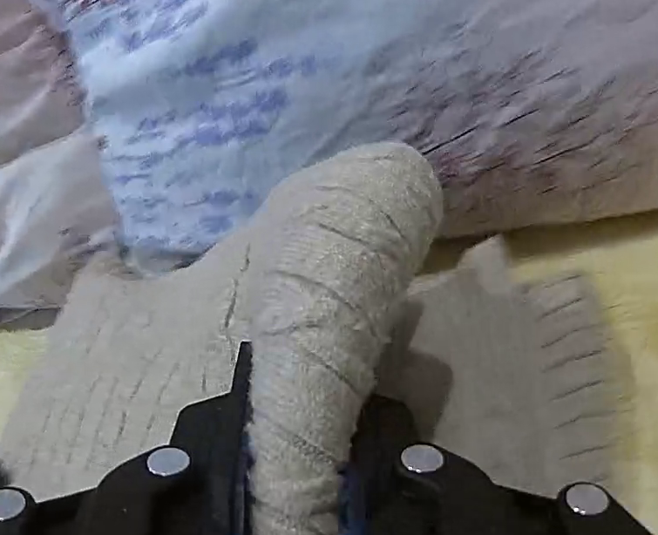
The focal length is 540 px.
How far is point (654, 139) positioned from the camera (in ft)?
0.569

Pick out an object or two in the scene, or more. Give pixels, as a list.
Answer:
- beige knit sweater (332, 301)

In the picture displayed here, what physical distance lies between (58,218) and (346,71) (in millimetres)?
216

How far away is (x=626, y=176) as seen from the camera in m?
0.188

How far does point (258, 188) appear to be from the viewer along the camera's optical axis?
0.764ft

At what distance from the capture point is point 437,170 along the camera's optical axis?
0.204 meters

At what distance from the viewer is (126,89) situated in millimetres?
233

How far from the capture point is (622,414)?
16.9 centimetres

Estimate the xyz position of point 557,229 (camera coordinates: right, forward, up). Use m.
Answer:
(0.104, 0.229, 0.016)

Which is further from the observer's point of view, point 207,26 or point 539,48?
point 207,26

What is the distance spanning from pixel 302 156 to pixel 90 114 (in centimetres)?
13.3

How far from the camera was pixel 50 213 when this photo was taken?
304 millimetres

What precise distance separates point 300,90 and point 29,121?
197 mm

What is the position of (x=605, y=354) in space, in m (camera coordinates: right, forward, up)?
(0.098, 0.172, -0.032)

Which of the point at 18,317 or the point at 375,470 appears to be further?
the point at 18,317

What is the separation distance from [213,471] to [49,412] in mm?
158

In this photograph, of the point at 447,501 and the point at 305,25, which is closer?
the point at 447,501

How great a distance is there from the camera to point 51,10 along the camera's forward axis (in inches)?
9.92
